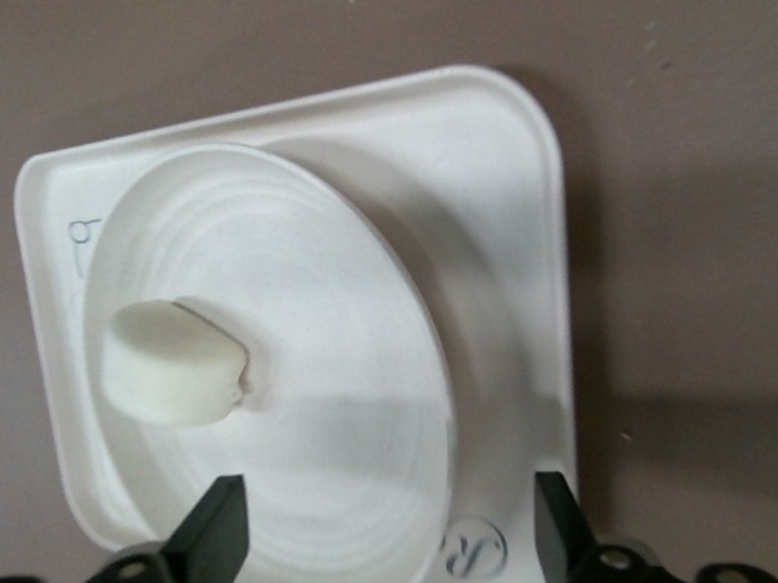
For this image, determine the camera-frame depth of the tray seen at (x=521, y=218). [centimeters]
Close to 18.4 centimeters.
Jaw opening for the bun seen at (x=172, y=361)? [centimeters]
That'd be about 5.6 centimeters.
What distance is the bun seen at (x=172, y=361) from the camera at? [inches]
Around 9.0 inches.
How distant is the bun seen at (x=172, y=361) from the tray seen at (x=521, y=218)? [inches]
5.8 inches
